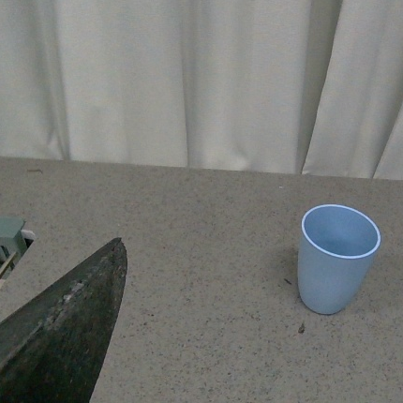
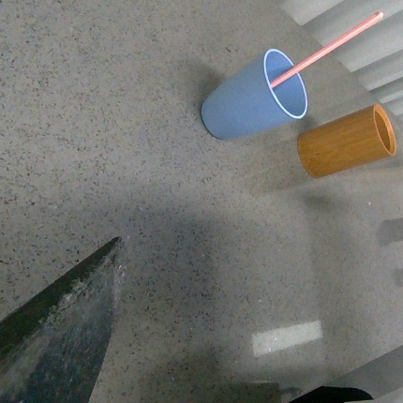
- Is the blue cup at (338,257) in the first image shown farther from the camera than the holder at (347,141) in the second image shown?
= no
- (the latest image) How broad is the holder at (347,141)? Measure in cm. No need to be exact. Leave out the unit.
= 8
